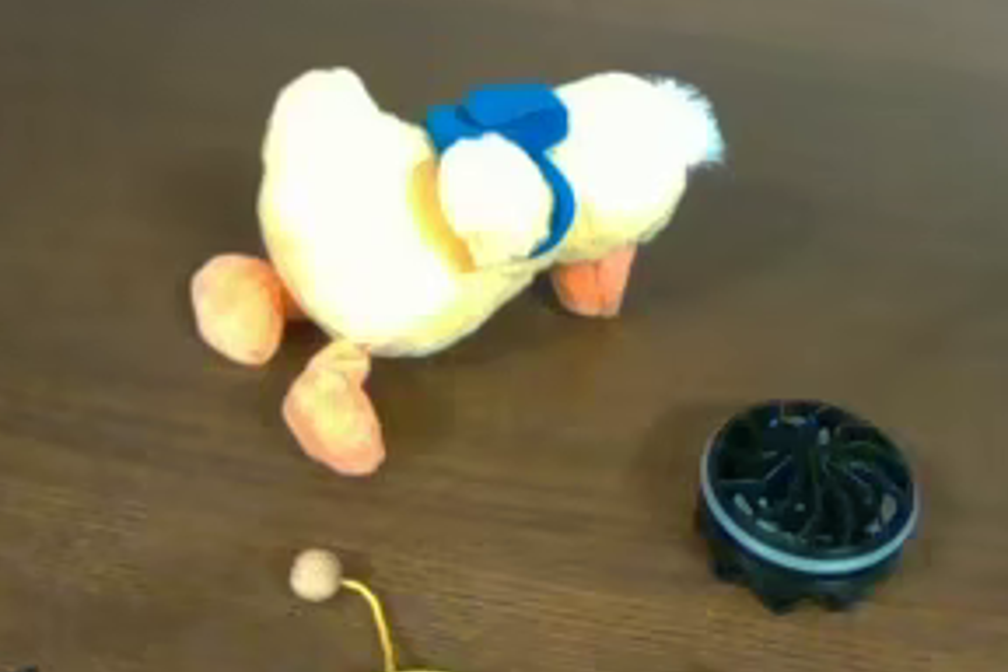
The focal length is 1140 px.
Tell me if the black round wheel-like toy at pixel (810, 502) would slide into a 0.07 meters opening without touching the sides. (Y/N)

Y

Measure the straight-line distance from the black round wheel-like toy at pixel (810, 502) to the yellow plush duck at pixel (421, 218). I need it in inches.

Approximately 4.6 inches.

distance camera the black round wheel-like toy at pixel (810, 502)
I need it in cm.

26.7 centimeters or so.

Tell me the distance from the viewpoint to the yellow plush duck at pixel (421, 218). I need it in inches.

11.0 inches.

